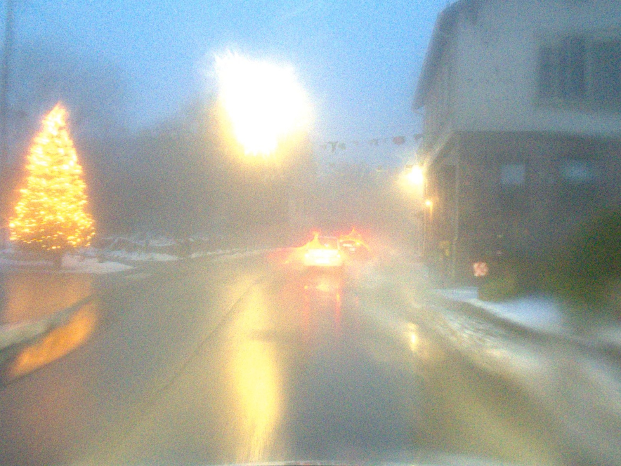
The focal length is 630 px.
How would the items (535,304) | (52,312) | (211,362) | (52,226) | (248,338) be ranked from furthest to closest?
1. (52,226)
2. (535,304)
3. (52,312)
4. (248,338)
5. (211,362)

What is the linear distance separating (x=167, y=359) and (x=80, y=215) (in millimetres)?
15958

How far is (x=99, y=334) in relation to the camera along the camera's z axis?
8.64 m

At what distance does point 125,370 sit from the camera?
269 inches

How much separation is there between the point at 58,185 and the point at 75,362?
16.4m

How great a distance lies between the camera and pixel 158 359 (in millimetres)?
7196

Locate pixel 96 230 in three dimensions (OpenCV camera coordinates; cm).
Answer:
(-776, -9, 2258)

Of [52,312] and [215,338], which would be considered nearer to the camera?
[215,338]

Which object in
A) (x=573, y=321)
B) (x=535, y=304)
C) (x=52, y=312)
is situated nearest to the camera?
(x=573, y=321)

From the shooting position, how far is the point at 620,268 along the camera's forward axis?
30.1ft

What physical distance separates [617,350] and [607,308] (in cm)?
111

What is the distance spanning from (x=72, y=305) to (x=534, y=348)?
850cm

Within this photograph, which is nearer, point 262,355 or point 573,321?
point 262,355

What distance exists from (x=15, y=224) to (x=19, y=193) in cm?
104

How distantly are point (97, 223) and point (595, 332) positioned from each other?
18.5m

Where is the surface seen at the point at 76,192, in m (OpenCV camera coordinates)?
(-8.29, -1.37, 22.07)

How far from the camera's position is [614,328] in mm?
9197

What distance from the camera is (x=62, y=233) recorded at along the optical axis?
70.3 ft

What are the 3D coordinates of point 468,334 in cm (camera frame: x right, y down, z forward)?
(228, 139, 911)

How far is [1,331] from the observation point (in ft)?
26.9

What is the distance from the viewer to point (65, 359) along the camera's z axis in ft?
23.0

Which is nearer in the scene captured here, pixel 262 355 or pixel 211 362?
pixel 211 362

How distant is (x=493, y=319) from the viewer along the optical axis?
35.4 feet
